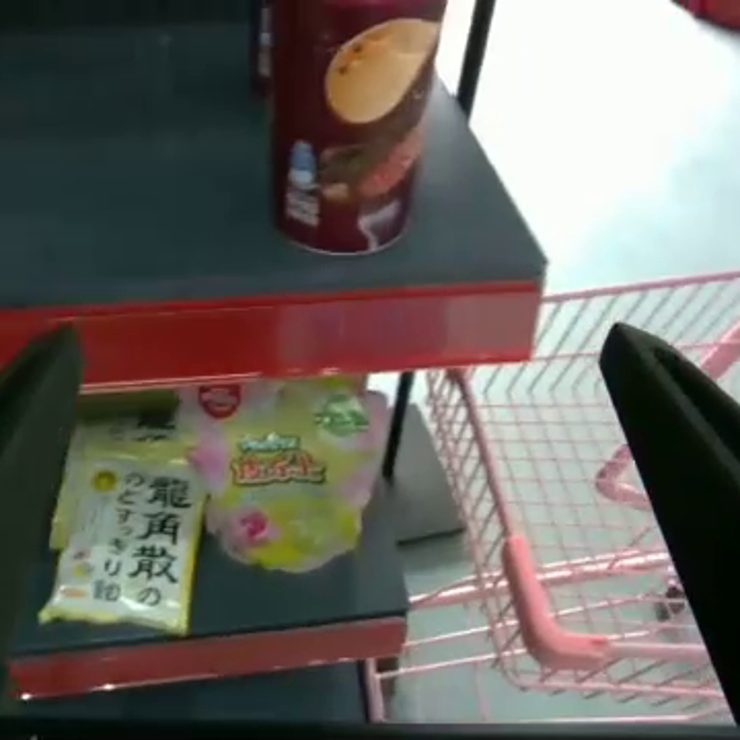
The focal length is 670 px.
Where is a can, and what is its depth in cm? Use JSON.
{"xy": [356, 44], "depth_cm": 23.6}
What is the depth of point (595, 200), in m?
2.055
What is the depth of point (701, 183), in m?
2.132
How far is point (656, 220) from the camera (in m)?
2.003
